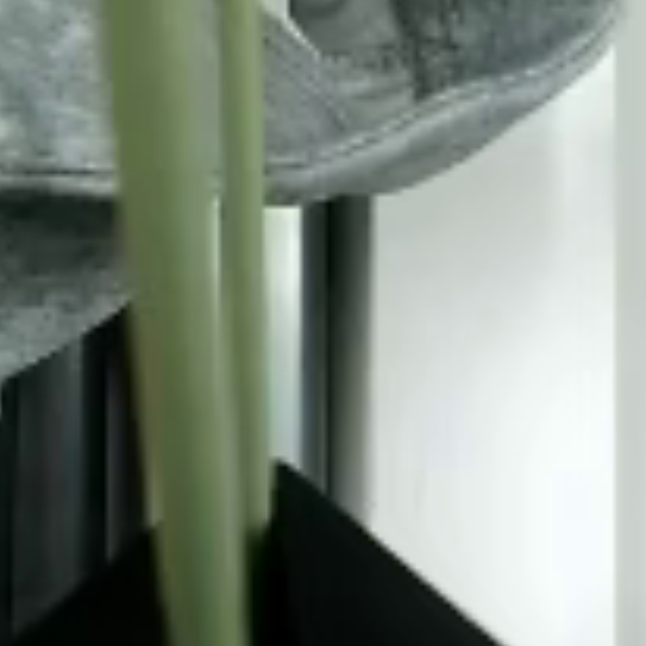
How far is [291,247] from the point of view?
0.296 m

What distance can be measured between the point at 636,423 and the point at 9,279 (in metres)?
0.154

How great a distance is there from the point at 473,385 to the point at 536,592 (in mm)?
46

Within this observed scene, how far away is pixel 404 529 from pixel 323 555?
8.62 inches

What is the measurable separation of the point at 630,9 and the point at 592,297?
6.4 cm

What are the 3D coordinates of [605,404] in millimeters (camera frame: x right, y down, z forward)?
(60, 18, 330)

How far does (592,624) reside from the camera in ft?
1.076

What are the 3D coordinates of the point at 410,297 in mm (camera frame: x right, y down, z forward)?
(18, -5, 308)

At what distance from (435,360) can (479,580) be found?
0.047m

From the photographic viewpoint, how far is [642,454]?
1.095ft

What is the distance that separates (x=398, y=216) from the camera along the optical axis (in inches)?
12.08

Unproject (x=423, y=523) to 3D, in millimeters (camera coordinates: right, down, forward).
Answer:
(20, 41, 309)

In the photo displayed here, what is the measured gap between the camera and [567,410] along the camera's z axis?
12.80 inches

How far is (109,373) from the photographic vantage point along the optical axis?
27.8 centimetres

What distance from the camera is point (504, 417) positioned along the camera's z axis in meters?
0.318

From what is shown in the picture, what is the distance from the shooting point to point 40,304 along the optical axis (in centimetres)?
24.2

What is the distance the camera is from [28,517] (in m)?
0.272
